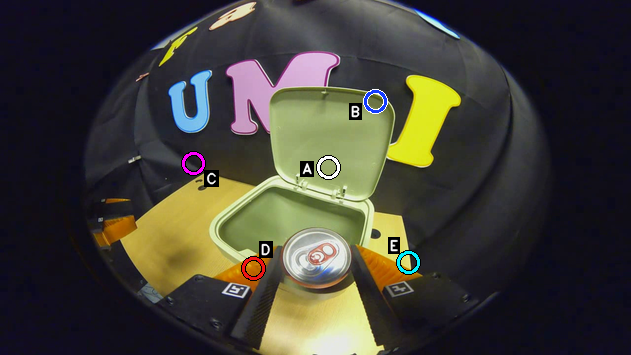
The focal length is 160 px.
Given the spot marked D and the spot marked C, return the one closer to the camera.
I'd say the spot marked D.
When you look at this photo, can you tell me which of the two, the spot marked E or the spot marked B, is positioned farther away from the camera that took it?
That would be the spot marked E.
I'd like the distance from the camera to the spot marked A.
The camera is 250 mm from the spot marked A.
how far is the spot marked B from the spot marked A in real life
I'd say 135 mm.
